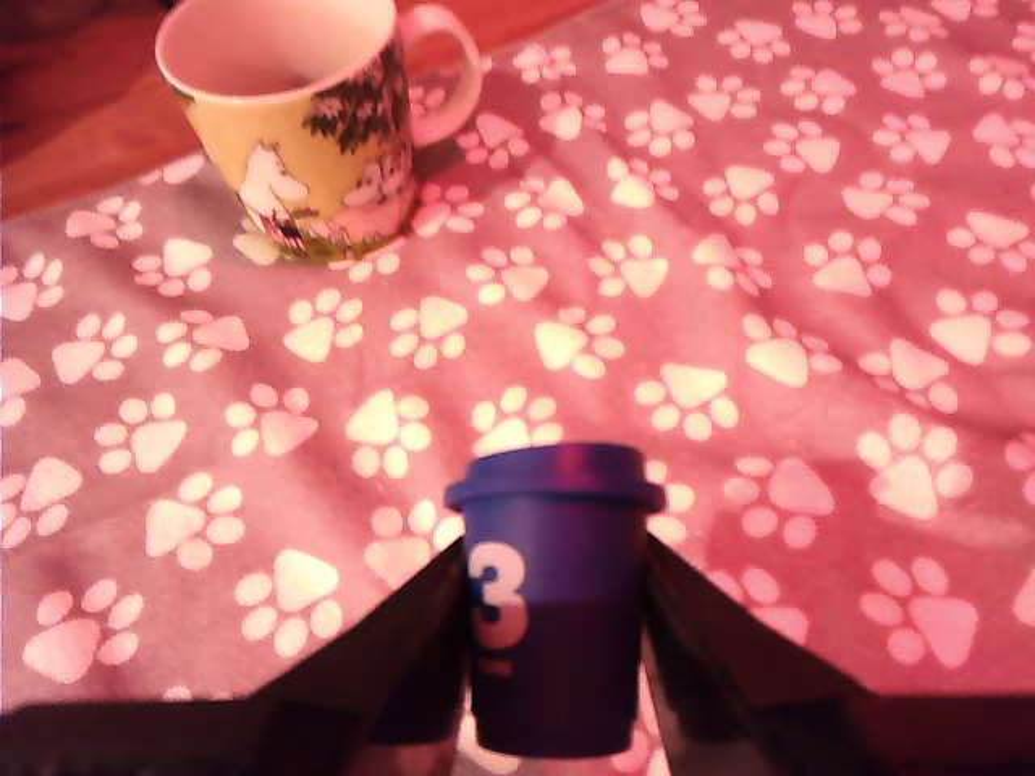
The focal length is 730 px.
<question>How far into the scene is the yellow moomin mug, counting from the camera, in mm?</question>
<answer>233</answer>
